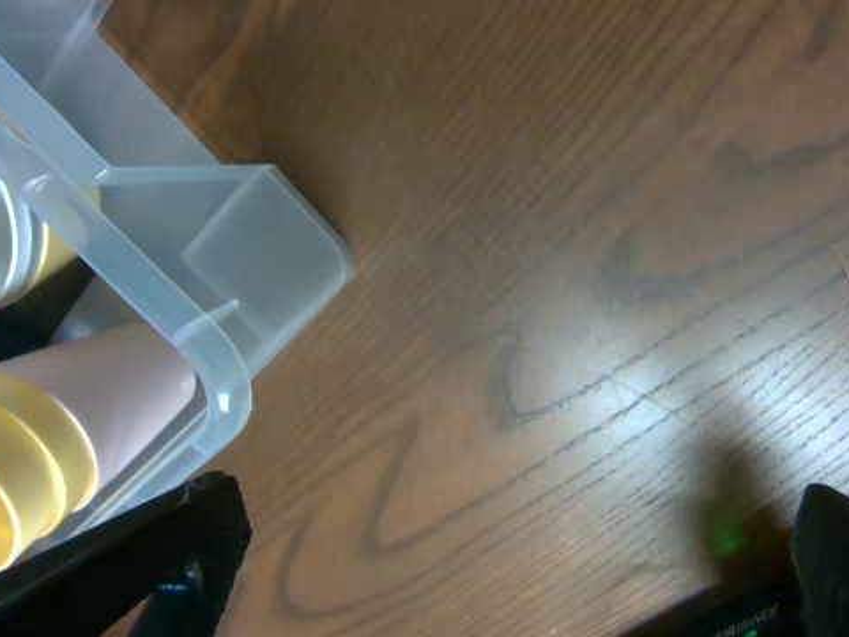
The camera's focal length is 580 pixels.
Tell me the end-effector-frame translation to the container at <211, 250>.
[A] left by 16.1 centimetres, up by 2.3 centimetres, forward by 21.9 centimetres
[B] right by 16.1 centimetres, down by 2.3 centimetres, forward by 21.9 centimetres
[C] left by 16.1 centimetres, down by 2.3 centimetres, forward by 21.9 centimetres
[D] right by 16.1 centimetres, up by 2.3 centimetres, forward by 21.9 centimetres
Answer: [C] left by 16.1 centimetres, down by 2.3 centimetres, forward by 21.9 centimetres
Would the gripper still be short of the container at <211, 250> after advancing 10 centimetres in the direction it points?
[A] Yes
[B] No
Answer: [A] Yes
